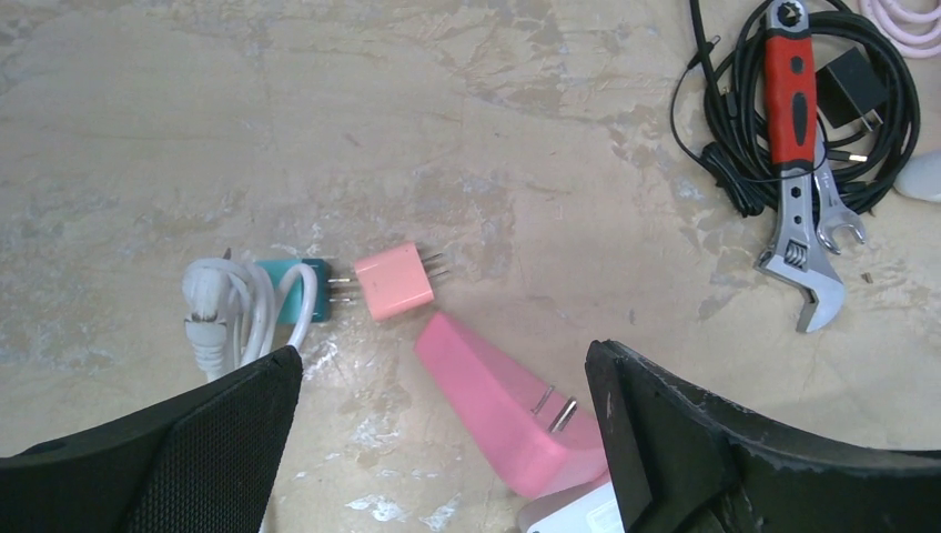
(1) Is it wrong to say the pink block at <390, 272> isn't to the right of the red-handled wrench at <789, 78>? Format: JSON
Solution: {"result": "no"}
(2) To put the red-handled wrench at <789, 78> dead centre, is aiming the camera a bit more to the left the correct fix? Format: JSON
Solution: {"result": "no"}
